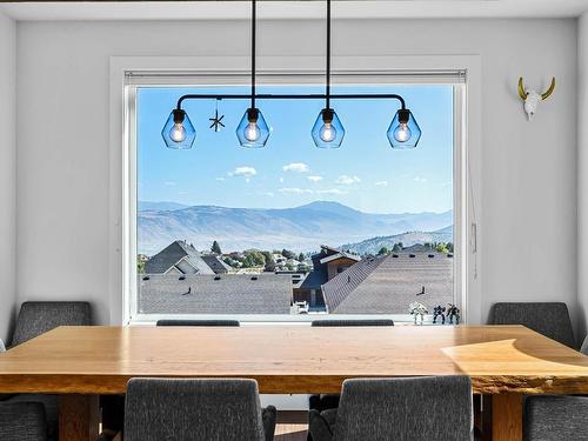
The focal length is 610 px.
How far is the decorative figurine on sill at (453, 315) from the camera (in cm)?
380.3
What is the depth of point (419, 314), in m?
3.87
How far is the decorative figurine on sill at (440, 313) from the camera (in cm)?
384.0
